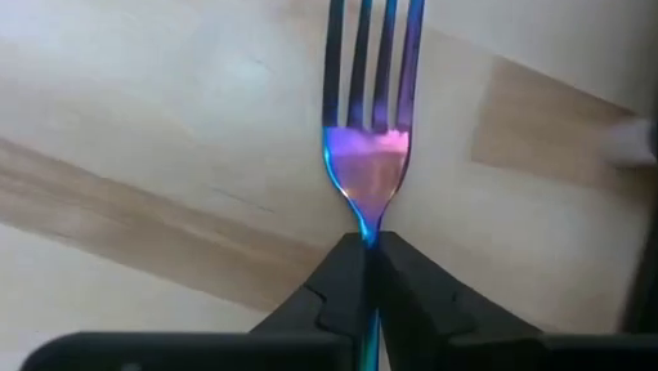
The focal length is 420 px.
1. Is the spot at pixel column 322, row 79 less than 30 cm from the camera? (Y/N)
Y
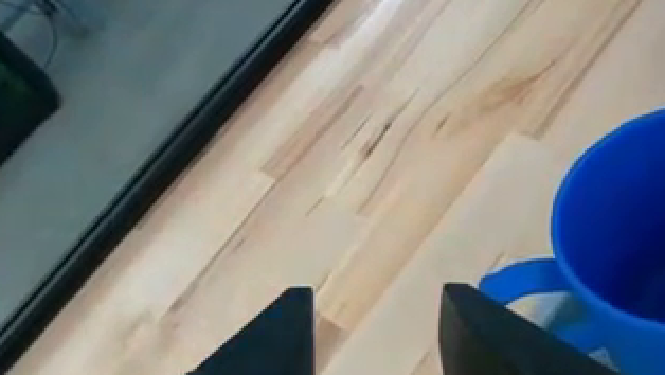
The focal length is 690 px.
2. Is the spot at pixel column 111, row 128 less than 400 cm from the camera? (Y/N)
Y
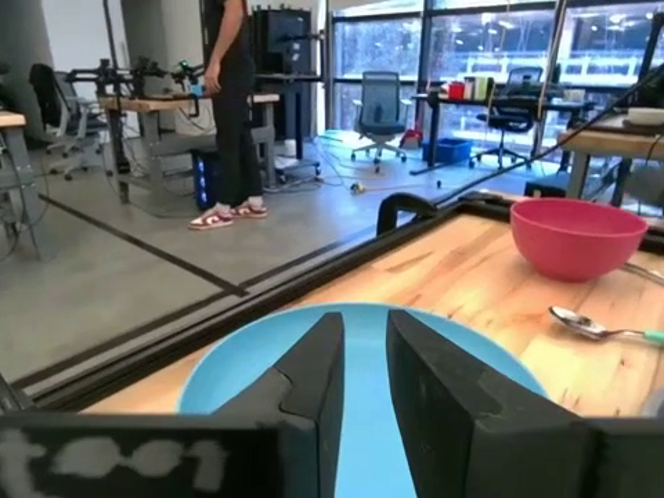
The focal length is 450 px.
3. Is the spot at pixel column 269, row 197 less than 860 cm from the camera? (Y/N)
Y
